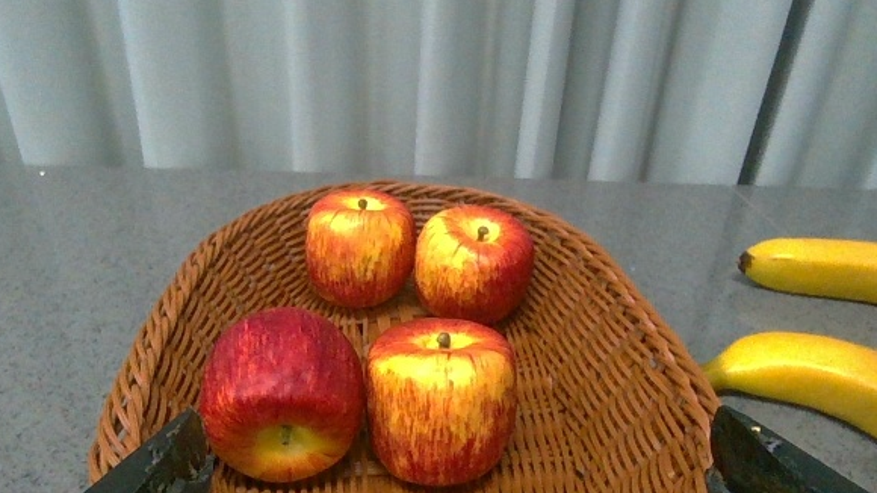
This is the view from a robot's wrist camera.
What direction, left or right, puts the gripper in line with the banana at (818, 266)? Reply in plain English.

Aligning the TCP with the banana at (818, 266) requires a shift to the right.

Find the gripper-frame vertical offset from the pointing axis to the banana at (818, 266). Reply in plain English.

The up/down offset of the banana at (818, 266) from the tool axis, in the end effector's frame, is 13.1 centimetres down.

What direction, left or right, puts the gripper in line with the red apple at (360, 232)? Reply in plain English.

Aligning the TCP with the red apple at (360, 232) requires a shift to the left.

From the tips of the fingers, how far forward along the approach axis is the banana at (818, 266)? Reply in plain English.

The gripper's remaining advance to be level with the banana at (818, 266) is 30.2 centimetres.

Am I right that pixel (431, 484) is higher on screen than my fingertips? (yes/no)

No.

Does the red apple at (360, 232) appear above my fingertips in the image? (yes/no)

Yes.

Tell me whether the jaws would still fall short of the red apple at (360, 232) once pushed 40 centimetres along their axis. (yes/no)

No

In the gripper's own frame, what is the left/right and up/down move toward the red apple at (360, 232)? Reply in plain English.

Aligning the claw with the red apple at (360, 232) in the gripper frame takes 2.7 centimetres left and 7.9 centimetres down.

